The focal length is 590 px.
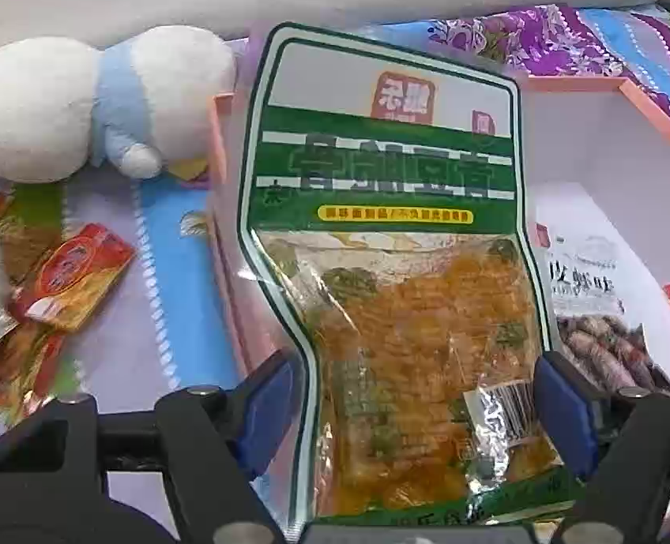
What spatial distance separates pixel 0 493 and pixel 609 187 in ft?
1.656

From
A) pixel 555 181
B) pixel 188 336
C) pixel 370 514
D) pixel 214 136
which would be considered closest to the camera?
pixel 370 514

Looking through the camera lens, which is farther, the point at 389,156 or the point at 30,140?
the point at 30,140

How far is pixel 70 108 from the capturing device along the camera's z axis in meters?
0.376

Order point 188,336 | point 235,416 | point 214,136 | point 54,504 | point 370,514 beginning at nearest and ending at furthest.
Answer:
1. point 54,504
2. point 235,416
3. point 370,514
4. point 214,136
5. point 188,336

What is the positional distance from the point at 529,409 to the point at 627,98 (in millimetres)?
377

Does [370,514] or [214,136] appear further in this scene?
[214,136]

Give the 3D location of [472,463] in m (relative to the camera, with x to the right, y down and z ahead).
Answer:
(0.033, 0.048, 0.139)

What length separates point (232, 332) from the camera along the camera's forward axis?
1.162ft

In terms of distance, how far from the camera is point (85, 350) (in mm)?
352

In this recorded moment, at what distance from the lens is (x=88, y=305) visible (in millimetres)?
350

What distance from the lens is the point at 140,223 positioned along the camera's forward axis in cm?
42.2

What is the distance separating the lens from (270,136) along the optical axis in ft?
0.487

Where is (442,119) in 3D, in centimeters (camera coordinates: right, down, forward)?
(3.1, -4.4, 16.6)

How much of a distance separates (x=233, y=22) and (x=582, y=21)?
19.97 inches

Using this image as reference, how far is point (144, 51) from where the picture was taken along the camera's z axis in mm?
394

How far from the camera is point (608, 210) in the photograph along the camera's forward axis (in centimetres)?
48.0

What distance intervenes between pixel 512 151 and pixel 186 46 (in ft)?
1.004

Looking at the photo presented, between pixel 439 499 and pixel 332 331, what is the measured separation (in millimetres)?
49

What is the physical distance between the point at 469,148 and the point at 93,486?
139 millimetres

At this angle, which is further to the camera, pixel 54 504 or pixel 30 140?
pixel 30 140

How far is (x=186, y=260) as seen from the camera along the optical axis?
40.3cm

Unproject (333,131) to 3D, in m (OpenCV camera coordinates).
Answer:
(-0.001, -0.037, 0.154)
